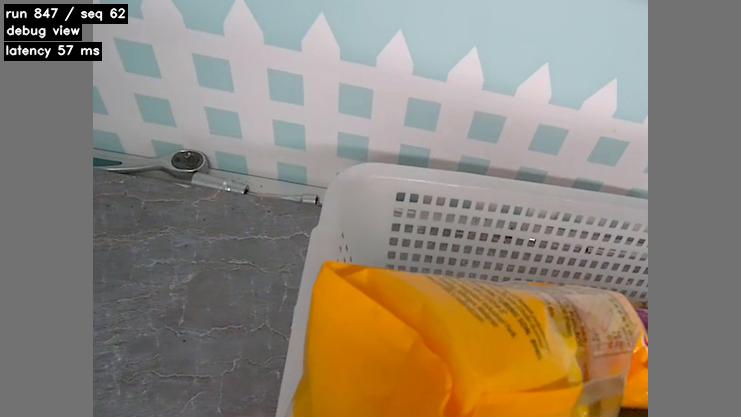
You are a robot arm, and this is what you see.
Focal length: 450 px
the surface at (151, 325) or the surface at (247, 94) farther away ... The surface at (247, 94).
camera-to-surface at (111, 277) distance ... 38.8 cm.
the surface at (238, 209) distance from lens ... 43.5 cm.
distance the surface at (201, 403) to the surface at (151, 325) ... 7.3 cm.
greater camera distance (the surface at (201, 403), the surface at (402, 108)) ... The surface at (402, 108).
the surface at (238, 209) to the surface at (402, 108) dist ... 17.5 cm.
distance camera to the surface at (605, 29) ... 32.8 cm.
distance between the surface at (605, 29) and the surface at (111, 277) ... 43.0 cm.
